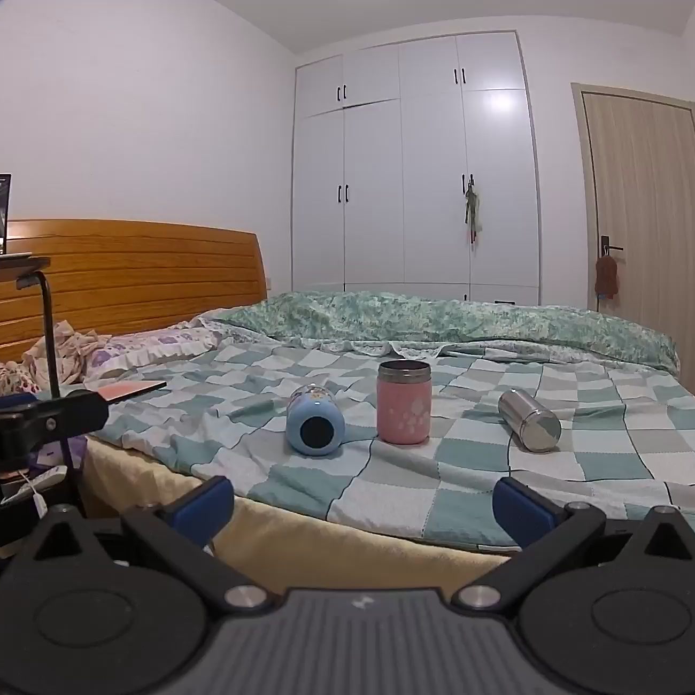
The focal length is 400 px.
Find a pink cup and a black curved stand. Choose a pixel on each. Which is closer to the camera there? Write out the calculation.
Pink cup: pixel (404, 402), depth: about 54.9 cm
Black curved stand: pixel (51, 342), depth: about 44.0 cm
Comparison: 44.0 < 54.9
Closer: black curved stand
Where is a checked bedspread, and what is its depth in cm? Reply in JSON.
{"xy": [603, 443], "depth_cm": 51.1}
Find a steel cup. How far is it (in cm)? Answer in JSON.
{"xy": [529, 421], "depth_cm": 52.5}
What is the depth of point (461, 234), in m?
2.221
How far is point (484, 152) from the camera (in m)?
2.033
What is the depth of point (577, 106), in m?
1.701
